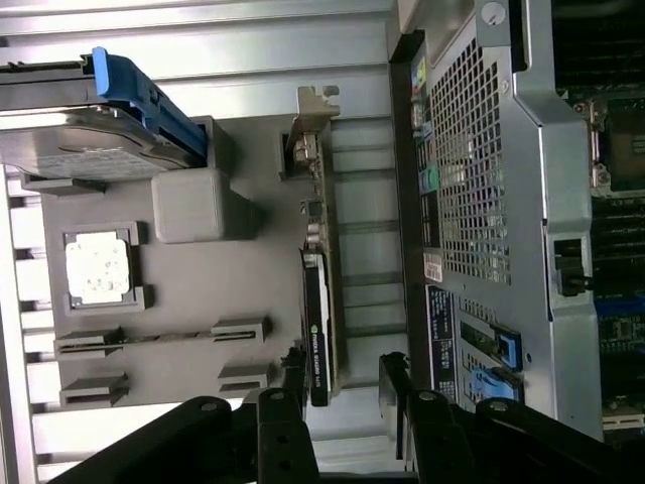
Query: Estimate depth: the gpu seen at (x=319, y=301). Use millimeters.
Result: 224mm
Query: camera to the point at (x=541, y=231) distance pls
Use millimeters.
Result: 137mm
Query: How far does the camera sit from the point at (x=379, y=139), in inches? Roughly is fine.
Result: 12in
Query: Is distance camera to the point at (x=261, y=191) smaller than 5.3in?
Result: no
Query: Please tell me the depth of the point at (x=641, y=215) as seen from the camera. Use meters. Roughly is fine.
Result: 0.29m
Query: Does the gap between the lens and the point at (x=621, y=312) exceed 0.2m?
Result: yes
